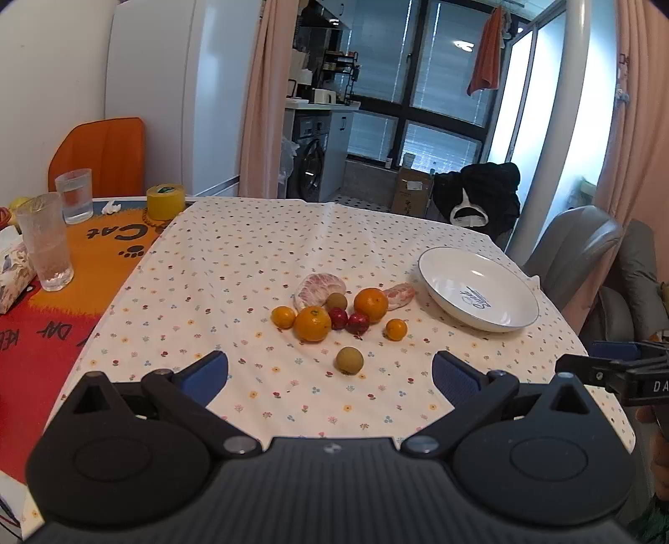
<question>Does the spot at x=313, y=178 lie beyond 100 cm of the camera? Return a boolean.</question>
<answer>True</answer>
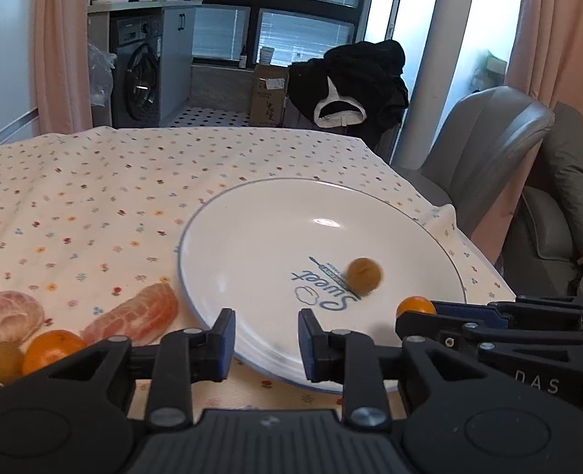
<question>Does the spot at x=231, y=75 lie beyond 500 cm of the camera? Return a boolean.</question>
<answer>False</answer>
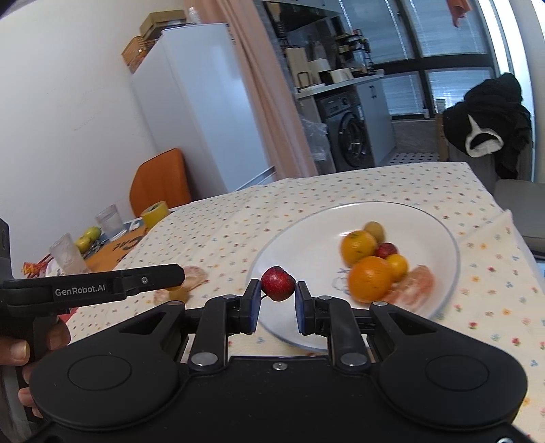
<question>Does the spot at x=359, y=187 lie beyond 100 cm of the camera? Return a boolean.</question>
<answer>False</answer>
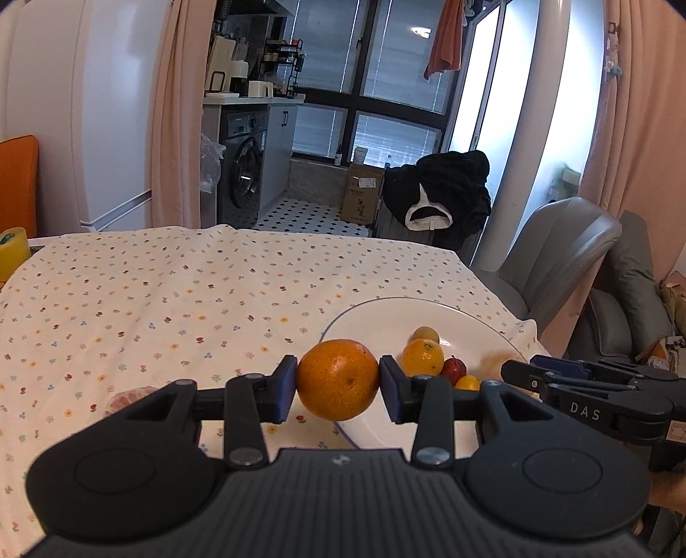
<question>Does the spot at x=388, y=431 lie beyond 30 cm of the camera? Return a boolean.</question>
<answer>False</answer>
